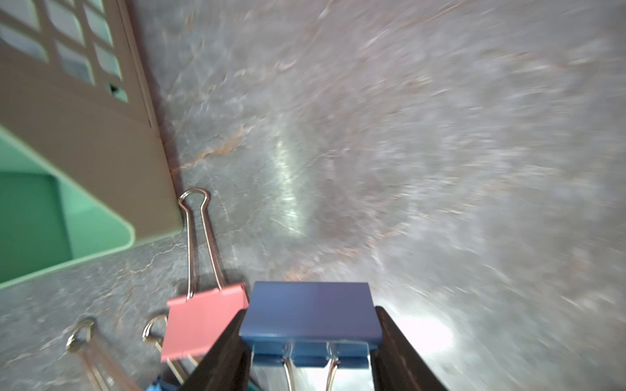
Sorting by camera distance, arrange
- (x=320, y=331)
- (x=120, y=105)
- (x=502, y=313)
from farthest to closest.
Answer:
(x=502, y=313) > (x=120, y=105) > (x=320, y=331)

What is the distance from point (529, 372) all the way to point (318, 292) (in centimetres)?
17.7

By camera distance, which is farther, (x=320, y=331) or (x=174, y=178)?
(x=174, y=178)

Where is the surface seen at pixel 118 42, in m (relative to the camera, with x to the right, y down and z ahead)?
(-0.122, -0.090, 0.139)

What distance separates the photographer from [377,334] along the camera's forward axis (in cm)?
7.6

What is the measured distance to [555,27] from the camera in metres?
0.153

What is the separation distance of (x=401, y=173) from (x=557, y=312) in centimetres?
13.9

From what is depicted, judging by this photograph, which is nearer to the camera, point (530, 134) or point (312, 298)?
point (312, 298)

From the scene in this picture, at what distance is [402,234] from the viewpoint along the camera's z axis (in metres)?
0.153

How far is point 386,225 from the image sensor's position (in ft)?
0.505

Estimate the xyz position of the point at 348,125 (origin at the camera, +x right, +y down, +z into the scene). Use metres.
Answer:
(0.026, -0.045, 0.155)

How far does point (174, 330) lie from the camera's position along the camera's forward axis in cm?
13.9

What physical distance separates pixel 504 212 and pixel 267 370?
19.5 cm

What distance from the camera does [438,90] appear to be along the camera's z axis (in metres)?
0.154

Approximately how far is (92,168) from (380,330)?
134 millimetres

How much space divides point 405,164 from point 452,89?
0.060 metres

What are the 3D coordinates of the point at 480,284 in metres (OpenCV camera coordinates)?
(0.117, 0.059, 0.152)

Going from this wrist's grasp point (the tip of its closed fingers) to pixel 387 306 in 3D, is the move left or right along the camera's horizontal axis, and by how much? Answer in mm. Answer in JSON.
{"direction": "right", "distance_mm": 53}

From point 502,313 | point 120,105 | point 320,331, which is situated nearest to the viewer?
point 320,331

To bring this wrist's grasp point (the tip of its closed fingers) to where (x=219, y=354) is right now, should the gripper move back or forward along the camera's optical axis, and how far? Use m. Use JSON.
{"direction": "back", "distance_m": 0.027}

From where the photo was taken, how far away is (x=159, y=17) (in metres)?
0.159

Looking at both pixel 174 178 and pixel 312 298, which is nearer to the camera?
pixel 312 298

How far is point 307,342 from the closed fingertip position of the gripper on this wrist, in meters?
0.019

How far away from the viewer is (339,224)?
0.507ft

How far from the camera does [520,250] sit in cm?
15.1

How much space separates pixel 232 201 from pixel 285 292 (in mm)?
87

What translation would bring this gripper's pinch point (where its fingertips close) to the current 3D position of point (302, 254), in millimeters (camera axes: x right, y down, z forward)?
(-6, -10, 60)
